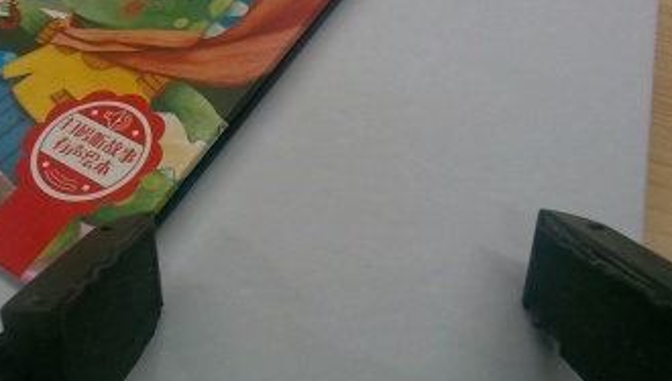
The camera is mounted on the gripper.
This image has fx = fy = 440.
The depth of the spot at pixel (383, 123) is 13 cm.
The distance between the lens and the spot at pixel (198, 15) is 14 cm.
A straight line from the spot at pixel (163, 379) to the spot at pixel (198, 15) would be 11 cm long.
The Euclidean distance from the spot at pixel (353, 102) to the spot at pixel (467, 41) measures 5 cm.
From the lens, the spot at pixel (35, 82) is about 13 cm away.
The distance from the camera to the spot at pixel (467, 41) is 15 cm.
